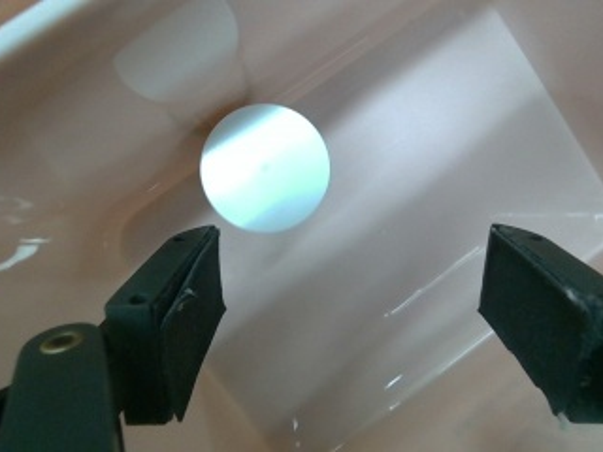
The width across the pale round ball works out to 4 centimeters.
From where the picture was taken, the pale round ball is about 13 centimeters away.
